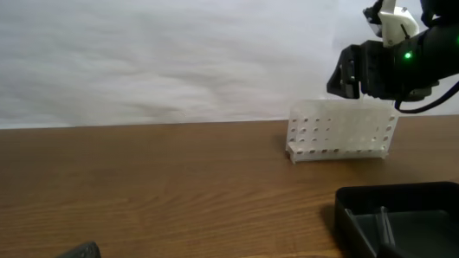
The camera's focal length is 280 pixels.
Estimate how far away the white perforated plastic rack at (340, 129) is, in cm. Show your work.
Physical size ≈ 18.8 cm
Opposite edges: (287, 132), (395, 125)
Size in pixels = √((395 - 287)² + (132 - 125)²) = 108 px
Distance from the camera = focal length · physical size / size in pixels = 280 · 18.8 / 108 = 48.7 cm
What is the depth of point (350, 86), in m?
0.37
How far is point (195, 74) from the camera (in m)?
0.58
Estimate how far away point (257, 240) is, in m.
0.33
